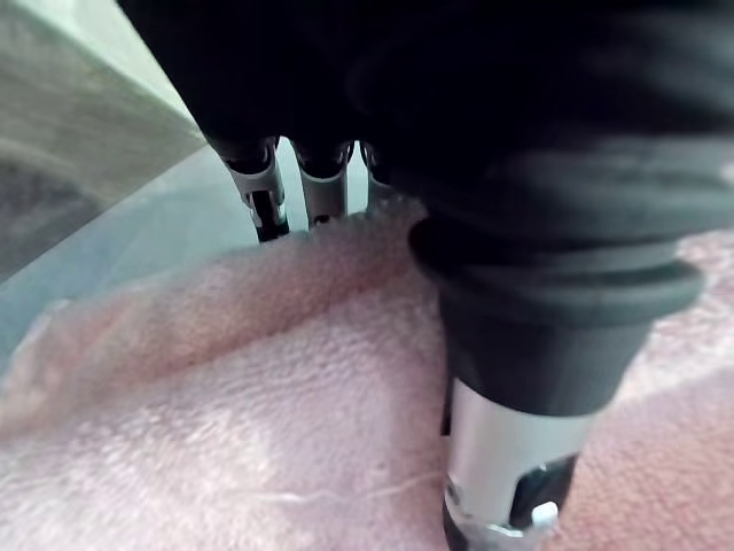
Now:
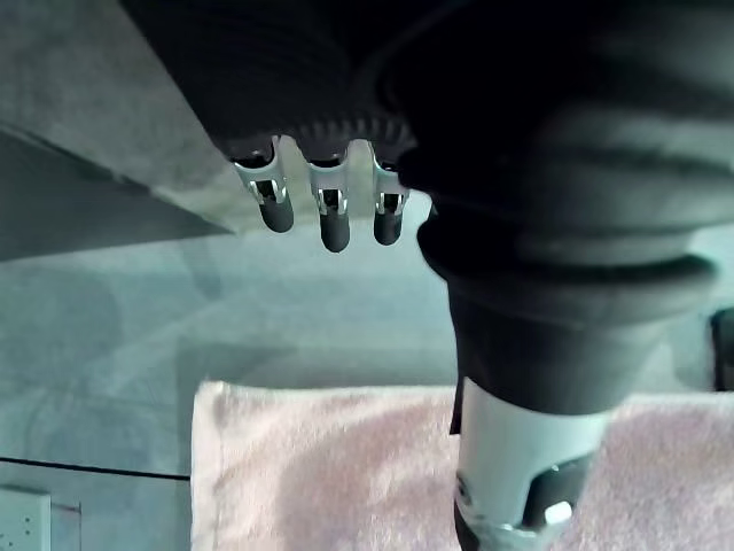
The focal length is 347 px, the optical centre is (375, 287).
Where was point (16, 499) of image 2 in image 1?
out of view
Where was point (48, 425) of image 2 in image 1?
out of view
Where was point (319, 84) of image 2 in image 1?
on the gripper
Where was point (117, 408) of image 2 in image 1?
out of view
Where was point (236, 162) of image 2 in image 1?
on the gripper
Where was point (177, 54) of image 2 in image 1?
on the gripper
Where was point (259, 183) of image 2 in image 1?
on the gripper
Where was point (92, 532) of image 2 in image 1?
out of view
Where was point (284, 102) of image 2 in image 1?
on the gripper
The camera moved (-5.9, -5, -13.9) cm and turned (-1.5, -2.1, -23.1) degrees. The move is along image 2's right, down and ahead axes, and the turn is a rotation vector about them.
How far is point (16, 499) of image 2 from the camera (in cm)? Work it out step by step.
In image 1: out of view, so can't triangulate
Depth by eye: about 33.5 cm
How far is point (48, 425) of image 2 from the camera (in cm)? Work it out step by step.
In image 1: out of view, so can't triangulate
Depth by eye: about 33.3 cm
